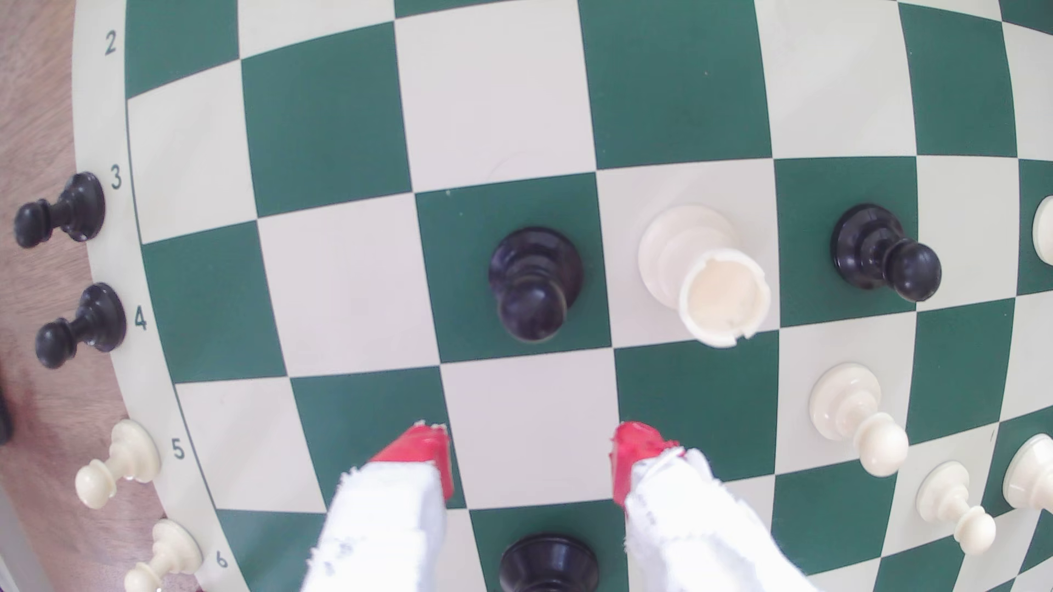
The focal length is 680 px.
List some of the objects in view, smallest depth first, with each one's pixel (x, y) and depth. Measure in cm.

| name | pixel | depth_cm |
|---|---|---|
| white chess pawn | [690, 259] | 11.7 |
| black chess pawn | [536, 274] | 11.8 |
| black chess pawn | [79, 210] | 12.7 |
| black chess pawn | [871, 249] | 12.7 |
| black chess pawn | [100, 322] | 13.6 |
| green and white chessboard | [330, 228] | 13.7 |
| white chess pawn | [844, 402] | 13.8 |
| white chess pawn | [133, 454] | 14.7 |
| white chess pawn | [943, 496] | 14.8 |
| white chess pawn | [174, 550] | 15.5 |

